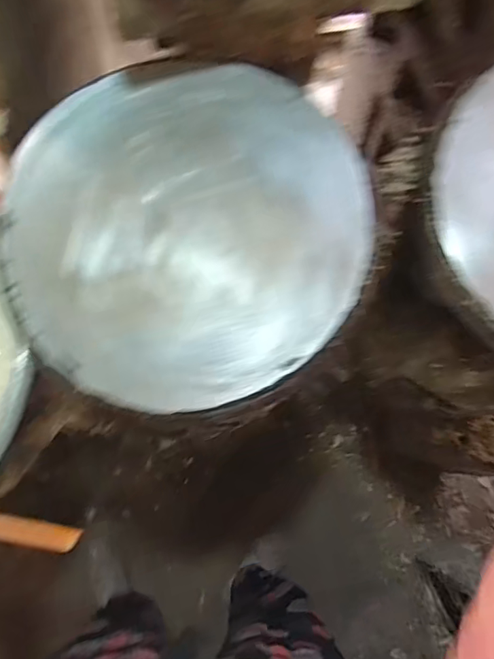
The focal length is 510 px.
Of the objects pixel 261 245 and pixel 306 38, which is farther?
pixel 306 38

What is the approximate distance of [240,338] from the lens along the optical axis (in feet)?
1.595

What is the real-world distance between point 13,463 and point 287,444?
0.741m

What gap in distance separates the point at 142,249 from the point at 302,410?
2.975 ft

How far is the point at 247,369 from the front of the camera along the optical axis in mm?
481

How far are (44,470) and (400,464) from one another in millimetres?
898

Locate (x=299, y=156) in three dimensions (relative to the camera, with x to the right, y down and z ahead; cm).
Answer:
(5.2, -17.2, 51.6)

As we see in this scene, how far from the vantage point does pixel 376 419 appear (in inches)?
51.43

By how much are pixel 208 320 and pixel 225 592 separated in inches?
38.90

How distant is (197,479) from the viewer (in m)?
1.288

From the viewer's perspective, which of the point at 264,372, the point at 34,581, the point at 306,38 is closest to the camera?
the point at 264,372

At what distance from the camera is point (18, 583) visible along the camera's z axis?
3.761ft

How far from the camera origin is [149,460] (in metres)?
1.283

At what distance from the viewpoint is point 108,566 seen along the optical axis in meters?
1.178

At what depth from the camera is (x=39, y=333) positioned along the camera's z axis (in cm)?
47.8

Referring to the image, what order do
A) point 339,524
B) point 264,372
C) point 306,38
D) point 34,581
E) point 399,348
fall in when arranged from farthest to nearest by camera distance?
1. point 339,524
2. point 34,581
3. point 399,348
4. point 306,38
5. point 264,372

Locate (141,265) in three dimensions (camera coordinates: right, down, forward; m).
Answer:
(-0.104, -0.062, 0.495)

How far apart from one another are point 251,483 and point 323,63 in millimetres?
1236

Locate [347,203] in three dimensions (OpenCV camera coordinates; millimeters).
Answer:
(99, -125, 513)

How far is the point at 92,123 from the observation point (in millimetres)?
521

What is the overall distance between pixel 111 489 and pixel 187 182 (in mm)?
960

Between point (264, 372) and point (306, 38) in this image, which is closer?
point (264, 372)
